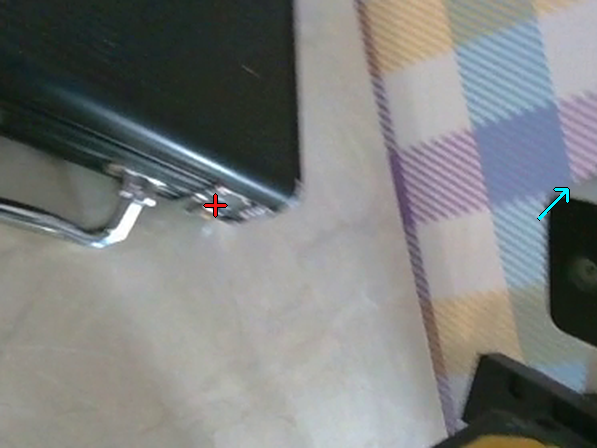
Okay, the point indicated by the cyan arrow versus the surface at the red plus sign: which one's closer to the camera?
The point indicated by the cyan arrow.
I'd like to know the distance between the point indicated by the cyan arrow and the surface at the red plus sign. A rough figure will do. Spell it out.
Ten inches.
